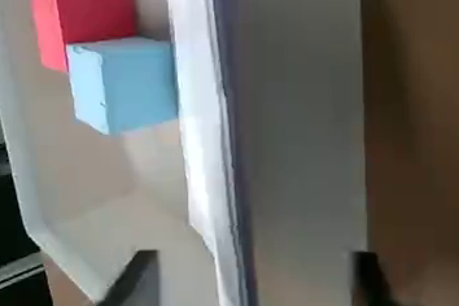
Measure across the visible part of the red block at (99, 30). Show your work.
True size ≈ 8.3 cm
Opposite edges: (37, 34), (136, 28)
Size in the image = √((136 - 37)² + (34 - 28)²) = 99 px
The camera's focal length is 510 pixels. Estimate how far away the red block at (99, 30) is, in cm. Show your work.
Distance from the camera = focal length · true size / size in the image = 510 · 8.3 / 99 = 42.8 cm
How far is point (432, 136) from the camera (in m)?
0.228
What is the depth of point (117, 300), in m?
0.117
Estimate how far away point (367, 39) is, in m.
0.244
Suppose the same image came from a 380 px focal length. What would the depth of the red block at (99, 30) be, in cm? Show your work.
Distance from the camera = focal length · true size / size in the image = 380 · 8.3 / 99 = 31.9 cm
